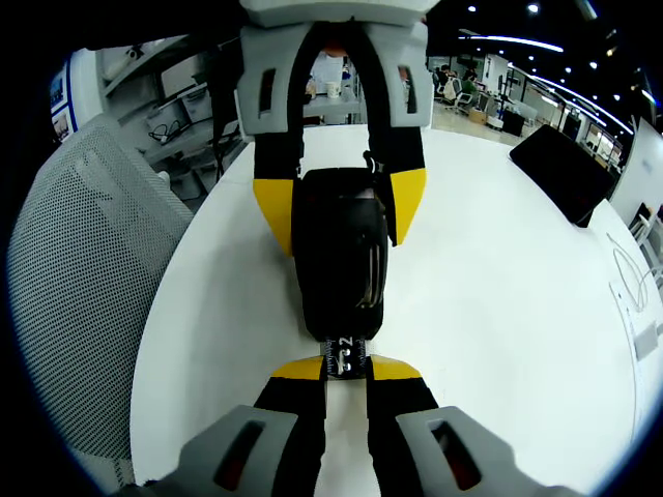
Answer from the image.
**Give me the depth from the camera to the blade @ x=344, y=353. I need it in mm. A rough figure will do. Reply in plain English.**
Looking through the camera, the blade @ x=344, y=353 is about 115 millimeters away.

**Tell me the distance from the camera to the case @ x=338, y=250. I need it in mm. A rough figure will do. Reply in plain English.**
The case @ x=338, y=250 has a depth from the camera of 93 millimeters.

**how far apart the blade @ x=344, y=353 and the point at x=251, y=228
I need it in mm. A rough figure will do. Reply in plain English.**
The real-world distance between the blade @ x=344, y=353 and the point at x=251, y=228 is approximately 154 millimeters.

